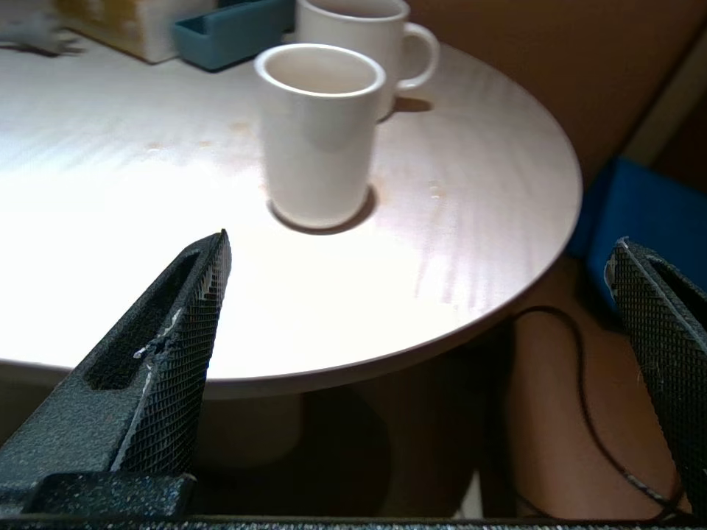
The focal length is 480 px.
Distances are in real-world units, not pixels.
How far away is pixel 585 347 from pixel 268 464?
0.60m

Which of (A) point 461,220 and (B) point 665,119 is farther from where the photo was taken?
(B) point 665,119

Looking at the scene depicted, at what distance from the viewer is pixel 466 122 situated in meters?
0.46

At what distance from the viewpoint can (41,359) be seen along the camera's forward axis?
247mm

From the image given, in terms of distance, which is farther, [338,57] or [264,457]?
[264,457]

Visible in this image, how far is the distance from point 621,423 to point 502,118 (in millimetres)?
422

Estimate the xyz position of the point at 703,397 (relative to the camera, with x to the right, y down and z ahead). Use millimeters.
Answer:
(60, 23, 76)

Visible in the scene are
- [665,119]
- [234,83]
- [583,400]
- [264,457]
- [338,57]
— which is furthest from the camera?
[264,457]

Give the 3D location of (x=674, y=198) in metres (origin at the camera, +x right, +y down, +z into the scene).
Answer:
(0.496, -0.104, 0.692)

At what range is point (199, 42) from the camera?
47.5 cm

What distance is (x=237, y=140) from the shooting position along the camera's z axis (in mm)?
408

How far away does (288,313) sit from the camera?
27.8 centimetres

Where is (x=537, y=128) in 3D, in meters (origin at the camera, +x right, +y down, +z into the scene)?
(0.186, -0.138, 0.462)

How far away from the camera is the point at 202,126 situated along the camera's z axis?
41.8cm

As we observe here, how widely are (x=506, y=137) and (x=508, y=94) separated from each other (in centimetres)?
10.6

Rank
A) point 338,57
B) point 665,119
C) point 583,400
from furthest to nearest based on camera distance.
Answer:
point 665,119 → point 583,400 → point 338,57

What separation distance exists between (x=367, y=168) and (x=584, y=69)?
56.9 cm

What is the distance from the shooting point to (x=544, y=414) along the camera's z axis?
59.9cm

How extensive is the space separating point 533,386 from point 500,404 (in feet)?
0.26

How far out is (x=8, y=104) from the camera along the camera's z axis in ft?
1.37

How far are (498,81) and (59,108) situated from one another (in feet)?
1.47

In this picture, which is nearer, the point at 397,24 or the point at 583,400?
the point at 397,24

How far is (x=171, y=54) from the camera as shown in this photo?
1.655 ft
